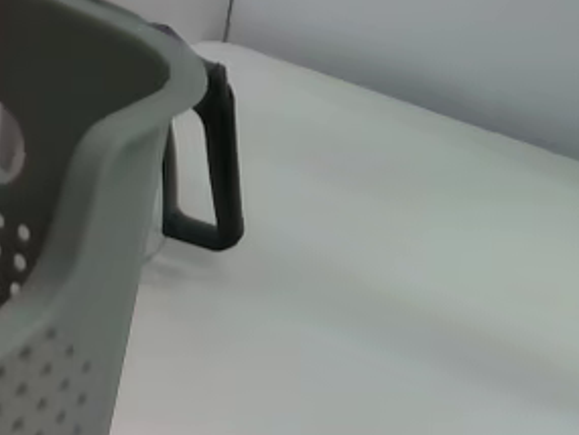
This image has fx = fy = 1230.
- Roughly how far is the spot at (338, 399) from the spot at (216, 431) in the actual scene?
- 6 centimetres
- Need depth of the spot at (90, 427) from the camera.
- 35 centimetres
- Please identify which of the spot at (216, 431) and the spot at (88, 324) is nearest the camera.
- The spot at (88, 324)
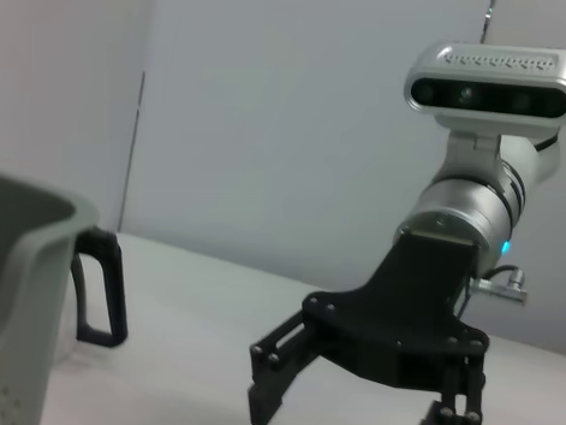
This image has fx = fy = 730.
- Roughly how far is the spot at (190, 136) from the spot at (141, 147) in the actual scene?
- 7 centimetres
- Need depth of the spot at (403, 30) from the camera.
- 86 centimetres
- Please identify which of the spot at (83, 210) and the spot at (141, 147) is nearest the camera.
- The spot at (83, 210)
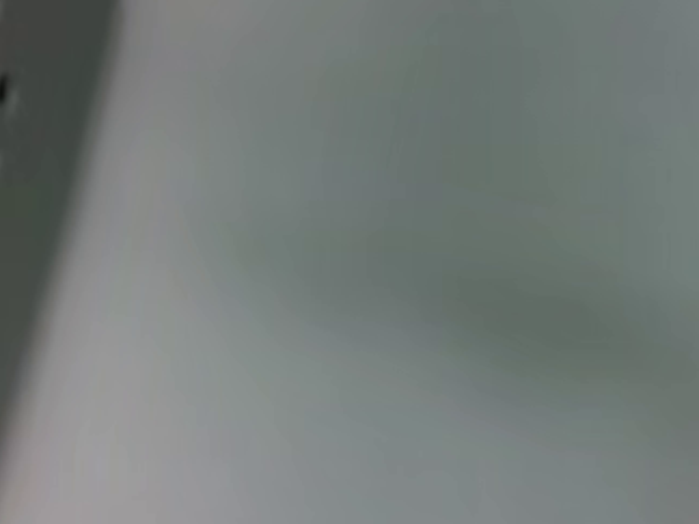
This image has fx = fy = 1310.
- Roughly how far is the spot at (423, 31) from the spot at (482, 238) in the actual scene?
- 4 centimetres
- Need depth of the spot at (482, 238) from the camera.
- 22 centimetres
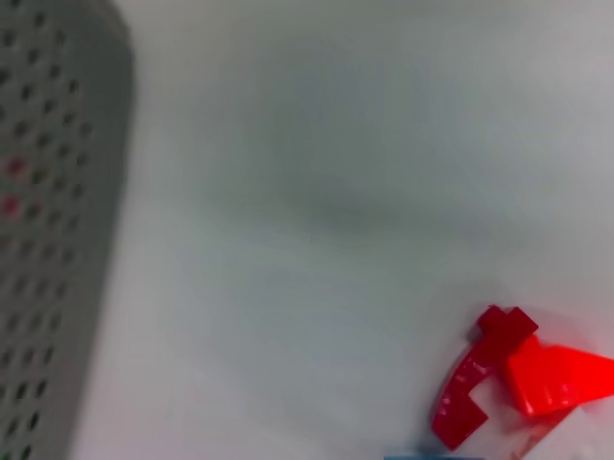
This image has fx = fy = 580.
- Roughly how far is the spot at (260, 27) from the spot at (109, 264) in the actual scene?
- 10 centimetres
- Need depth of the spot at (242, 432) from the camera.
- 20 centimetres
